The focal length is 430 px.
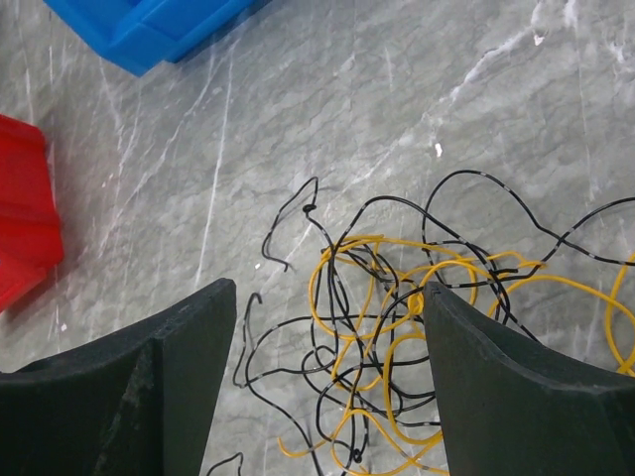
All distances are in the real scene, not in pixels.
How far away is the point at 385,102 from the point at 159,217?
0.615 ft

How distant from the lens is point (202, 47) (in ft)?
1.09

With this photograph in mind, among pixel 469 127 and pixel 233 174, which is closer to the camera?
pixel 469 127

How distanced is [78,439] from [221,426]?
22.3 centimetres

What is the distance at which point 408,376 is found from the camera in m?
0.21

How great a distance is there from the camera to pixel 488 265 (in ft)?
0.67

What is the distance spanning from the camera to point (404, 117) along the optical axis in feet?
0.78

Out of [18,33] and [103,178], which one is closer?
[103,178]

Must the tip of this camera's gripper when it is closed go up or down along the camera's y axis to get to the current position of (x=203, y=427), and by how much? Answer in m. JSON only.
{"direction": "down", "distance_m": 0.034}

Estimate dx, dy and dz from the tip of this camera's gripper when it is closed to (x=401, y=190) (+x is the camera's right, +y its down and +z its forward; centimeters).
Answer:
(4.2, -4.4, 8.3)

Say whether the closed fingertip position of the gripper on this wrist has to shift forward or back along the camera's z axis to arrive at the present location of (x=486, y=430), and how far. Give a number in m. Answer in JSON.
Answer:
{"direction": "back", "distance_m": 0.069}

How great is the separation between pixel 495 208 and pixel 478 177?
0.73 inches

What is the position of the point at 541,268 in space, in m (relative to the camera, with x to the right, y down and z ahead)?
(0.103, 0.014, 0.191)

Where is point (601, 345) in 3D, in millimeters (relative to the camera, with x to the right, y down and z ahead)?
(121, 46, 175)

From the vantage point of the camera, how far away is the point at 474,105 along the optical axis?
0.22 m

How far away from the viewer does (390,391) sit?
21.8 cm

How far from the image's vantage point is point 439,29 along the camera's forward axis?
235mm

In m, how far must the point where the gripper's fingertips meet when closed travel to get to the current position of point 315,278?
0.10

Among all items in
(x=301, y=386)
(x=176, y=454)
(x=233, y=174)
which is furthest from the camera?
(x=233, y=174)

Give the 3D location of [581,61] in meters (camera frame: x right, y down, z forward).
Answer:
(0.126, -0.084, 0.195)

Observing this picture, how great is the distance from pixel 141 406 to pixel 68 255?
0.34 m

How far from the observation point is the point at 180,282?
1.005ft

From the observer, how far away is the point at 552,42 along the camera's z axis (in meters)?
0.20

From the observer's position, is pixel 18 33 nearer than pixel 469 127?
No

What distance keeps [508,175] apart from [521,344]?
13.9cm

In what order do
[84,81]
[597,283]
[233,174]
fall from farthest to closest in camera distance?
1. [84,81]
2. [233,174]
3. [597,283]

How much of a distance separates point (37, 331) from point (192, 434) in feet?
1.14
